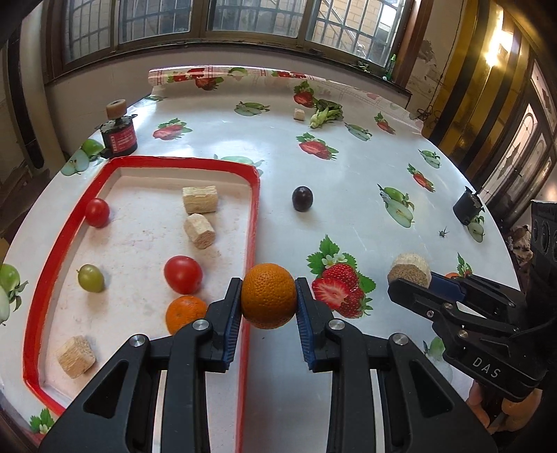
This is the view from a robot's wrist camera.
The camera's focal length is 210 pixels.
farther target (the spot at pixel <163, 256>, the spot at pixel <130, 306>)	The spot at pixel <163, 256>.
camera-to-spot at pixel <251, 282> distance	10cm.
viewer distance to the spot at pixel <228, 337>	7cm.
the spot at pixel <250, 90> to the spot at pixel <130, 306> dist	55cm.
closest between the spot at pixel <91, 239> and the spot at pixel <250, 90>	The spot at pixel <91, 239>.
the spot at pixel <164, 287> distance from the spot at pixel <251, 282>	11cm.
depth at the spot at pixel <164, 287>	17cm.
